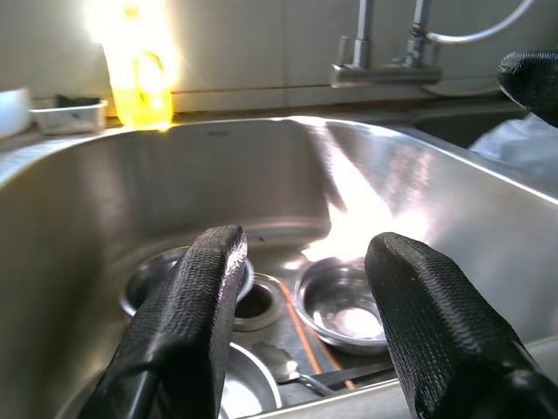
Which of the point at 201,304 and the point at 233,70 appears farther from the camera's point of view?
the point at 233,70

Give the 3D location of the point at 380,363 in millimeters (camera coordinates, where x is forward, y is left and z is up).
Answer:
(384, -107, -168)

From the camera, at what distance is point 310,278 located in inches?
18.04

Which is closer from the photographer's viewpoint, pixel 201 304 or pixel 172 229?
pixel 201 304

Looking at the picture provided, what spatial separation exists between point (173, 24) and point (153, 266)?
13.55 inches

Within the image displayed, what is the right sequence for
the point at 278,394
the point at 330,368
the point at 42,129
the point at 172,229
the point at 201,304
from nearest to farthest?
the point at 201,304
the point at 278,394
the point at 330,368
the point at 42,129
the point at 172,229

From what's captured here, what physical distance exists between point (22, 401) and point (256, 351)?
21.6cm

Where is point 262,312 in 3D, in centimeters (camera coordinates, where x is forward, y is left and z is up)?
(46.8, 2.5, -13.6)

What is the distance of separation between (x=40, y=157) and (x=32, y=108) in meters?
0.14

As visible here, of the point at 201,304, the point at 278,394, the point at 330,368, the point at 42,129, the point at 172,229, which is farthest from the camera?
the point at 172,229

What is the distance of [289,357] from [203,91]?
0.41m

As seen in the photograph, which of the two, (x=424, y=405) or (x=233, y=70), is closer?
(x=424, y=405)

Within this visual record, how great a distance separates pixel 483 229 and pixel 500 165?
0.208 ft

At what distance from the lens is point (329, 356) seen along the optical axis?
39.2 cm

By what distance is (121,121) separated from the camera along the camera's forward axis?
0.50 meters

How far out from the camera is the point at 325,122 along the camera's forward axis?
1.735 ft

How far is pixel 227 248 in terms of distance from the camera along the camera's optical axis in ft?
0.26

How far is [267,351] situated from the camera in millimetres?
405

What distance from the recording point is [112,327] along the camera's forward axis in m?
0.42

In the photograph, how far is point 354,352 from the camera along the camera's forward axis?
0.39m

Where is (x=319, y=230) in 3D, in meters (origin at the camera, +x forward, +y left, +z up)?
(0.586, -0.062, -0.035)

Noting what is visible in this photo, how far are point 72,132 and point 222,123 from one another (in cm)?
19.8

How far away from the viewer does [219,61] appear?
21.26 inches
